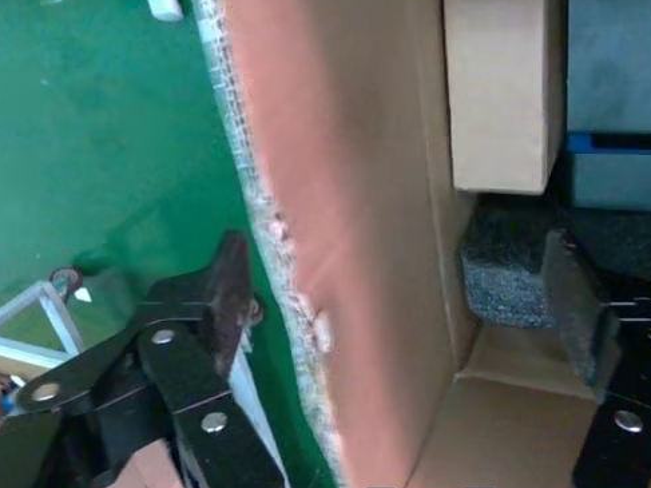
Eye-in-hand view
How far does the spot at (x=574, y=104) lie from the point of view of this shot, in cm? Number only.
32.3
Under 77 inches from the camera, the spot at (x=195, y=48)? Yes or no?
Yes.
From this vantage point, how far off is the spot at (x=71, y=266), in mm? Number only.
1640
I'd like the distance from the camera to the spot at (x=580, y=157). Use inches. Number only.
12.8
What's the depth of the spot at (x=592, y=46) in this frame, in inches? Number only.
11.8
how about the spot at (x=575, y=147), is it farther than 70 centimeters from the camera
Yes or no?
No.
